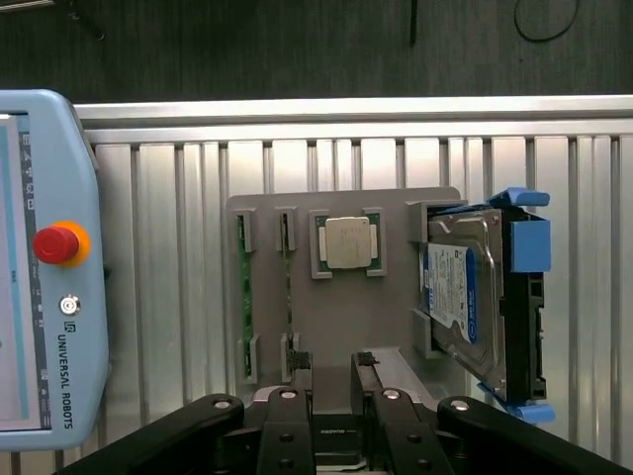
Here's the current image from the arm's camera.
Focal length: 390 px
Between the spot at pixel x=242, y=318 and the spot at pixel x=520, y=48, the object deeper in the scene is the spot at pixel x=520, y=48.
The scene depth at the spot at pixel x=529, y=223 is 19.4 cm.
distance from the spot at pixel x=242, y=318 to the spot at pixel x=453, y=59 is roughly 119.6 cm
